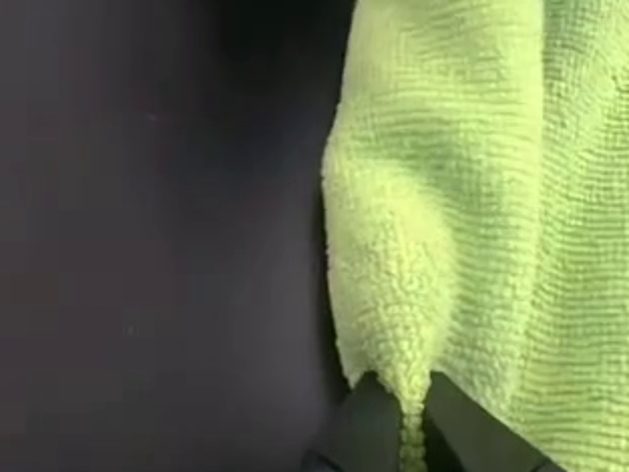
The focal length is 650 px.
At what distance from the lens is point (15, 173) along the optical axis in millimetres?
136

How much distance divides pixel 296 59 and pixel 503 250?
6.4cm

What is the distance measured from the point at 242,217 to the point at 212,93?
0.030 m

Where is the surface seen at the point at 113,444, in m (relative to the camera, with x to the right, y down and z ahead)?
(-0.037, 0.038, 0.118)

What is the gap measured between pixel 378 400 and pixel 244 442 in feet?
0.133

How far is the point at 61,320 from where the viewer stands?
4.96 inches

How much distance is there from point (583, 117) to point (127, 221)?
10.2cm

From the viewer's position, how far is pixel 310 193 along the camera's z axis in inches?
5.44

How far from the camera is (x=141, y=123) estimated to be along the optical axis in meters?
0.142

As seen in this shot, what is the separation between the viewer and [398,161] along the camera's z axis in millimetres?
130

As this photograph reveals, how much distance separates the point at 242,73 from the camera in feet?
0.485

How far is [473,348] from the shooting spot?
120 millimetres

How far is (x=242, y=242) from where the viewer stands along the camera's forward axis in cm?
13.4

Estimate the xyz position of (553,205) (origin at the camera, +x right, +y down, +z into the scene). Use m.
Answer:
(0.052, -0.006, 0.139)

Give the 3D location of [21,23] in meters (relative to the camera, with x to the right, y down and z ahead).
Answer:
(-0.064, -0.046, 0.149)

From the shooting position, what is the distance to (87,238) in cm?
13.2

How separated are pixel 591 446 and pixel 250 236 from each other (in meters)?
0.079

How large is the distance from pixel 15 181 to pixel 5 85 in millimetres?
23
